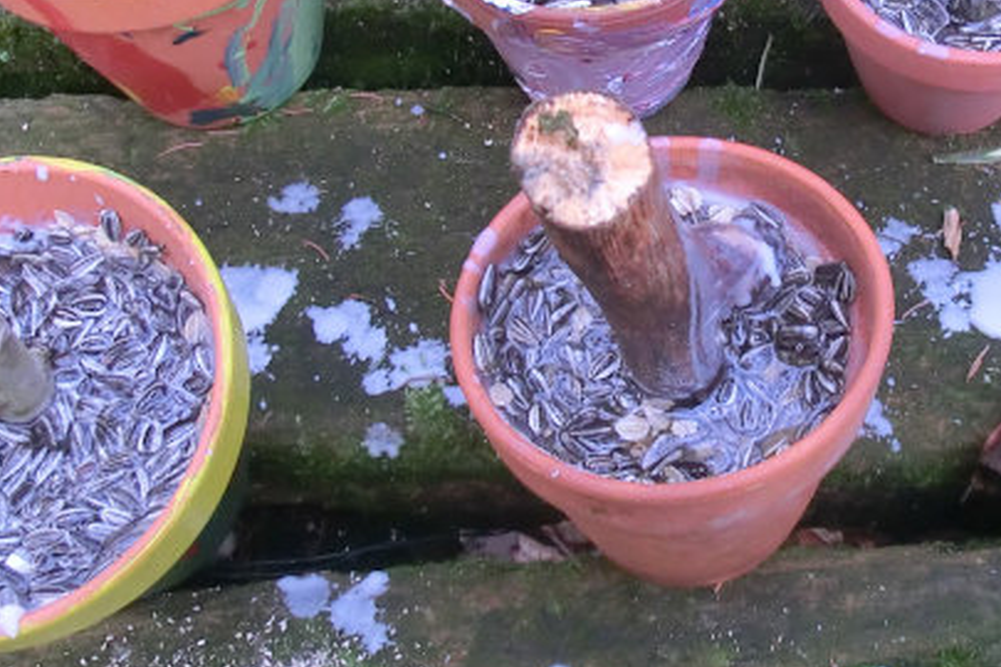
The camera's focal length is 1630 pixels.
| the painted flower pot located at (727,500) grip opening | 104 mm |
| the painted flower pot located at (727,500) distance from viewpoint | 368 mm |
